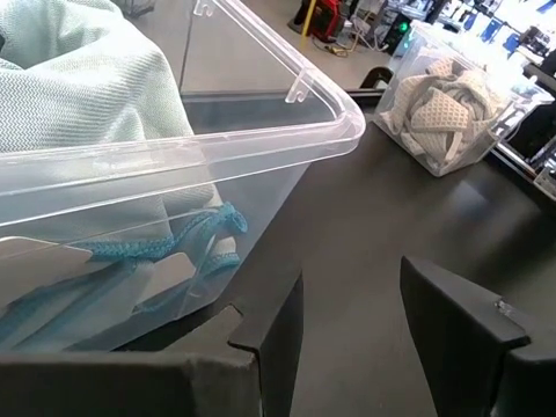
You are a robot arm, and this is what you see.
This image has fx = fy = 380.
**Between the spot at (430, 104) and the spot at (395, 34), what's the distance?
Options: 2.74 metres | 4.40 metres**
4.40 metres

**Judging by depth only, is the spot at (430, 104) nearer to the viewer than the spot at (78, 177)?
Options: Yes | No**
No

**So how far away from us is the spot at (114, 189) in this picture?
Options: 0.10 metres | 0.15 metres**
0.10 metres

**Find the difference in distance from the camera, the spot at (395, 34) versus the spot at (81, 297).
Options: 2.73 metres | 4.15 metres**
4.15 metres

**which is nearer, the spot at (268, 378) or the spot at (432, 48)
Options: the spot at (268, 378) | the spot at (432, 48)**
the spot at (268, 378)

